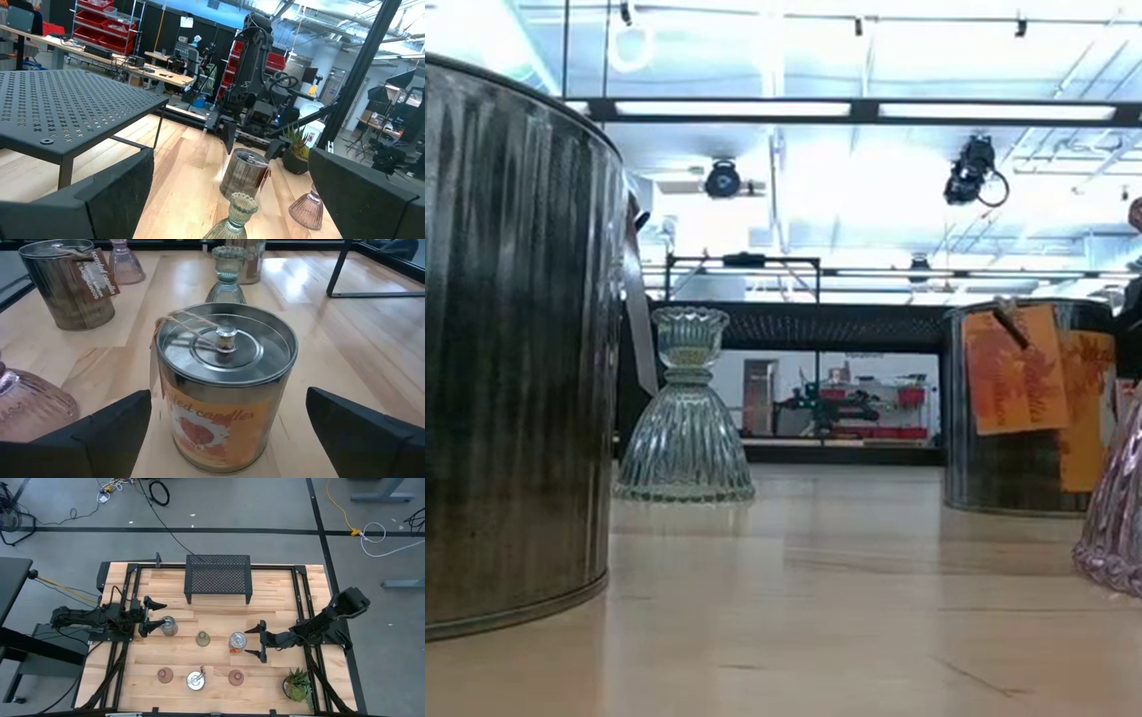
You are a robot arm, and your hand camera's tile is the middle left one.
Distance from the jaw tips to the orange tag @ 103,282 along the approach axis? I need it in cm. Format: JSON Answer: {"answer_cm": 16.3}
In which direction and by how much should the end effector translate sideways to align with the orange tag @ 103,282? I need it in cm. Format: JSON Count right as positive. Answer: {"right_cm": -13.3}
